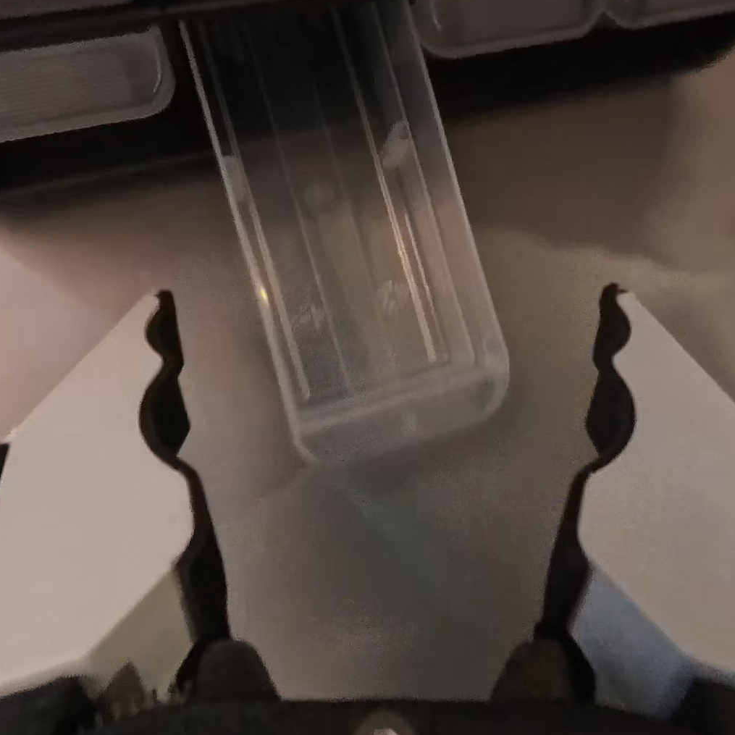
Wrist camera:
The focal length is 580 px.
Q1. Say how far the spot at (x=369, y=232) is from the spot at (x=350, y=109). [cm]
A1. 3.7 centimetres

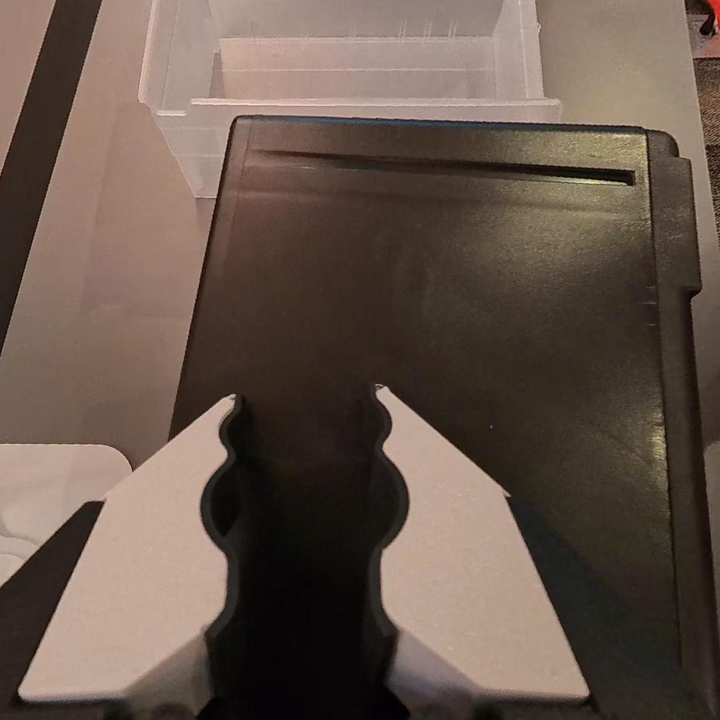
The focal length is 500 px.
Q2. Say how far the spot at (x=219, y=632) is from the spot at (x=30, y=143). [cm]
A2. 55.1 centimetres

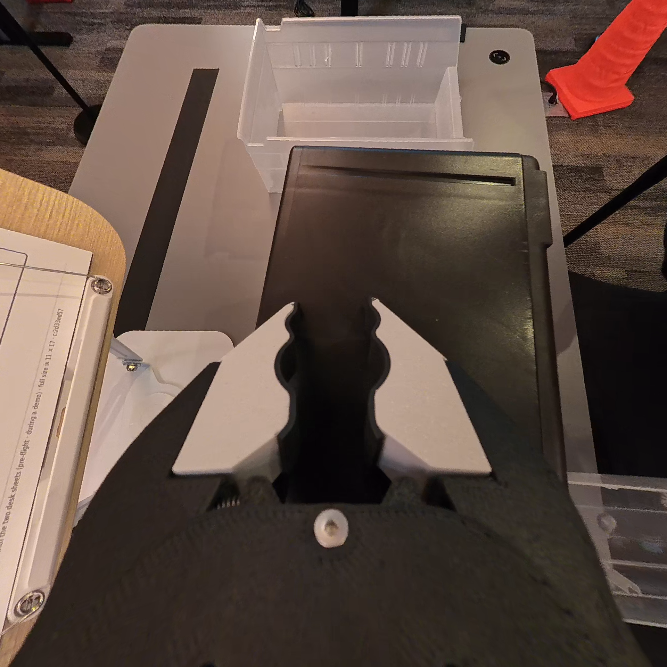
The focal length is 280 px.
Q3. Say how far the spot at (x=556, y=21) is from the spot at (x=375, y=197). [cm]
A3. 237.5 centimetres

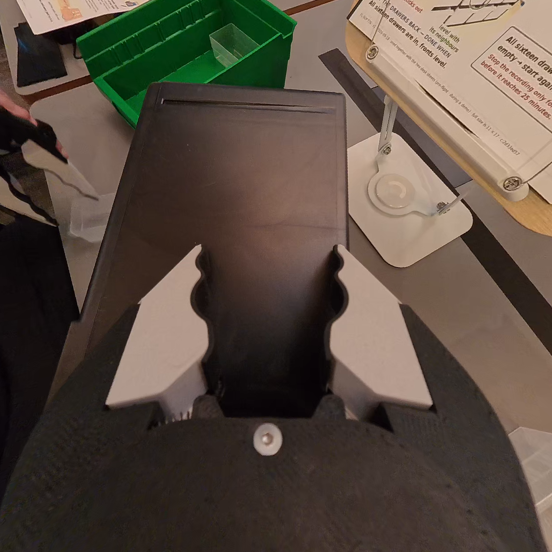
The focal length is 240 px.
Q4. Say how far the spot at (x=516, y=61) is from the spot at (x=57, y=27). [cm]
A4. 72.7 centimetres

